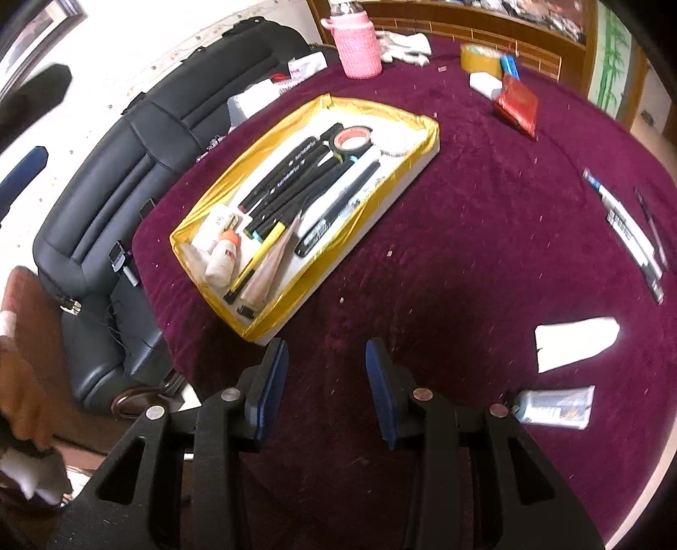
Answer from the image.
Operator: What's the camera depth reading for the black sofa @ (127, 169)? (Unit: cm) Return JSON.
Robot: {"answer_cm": 81.8}
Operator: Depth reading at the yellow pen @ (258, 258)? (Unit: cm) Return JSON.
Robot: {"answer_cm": 25.4}
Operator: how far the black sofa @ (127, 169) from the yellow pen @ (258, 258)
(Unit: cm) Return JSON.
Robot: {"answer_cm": 107.1}
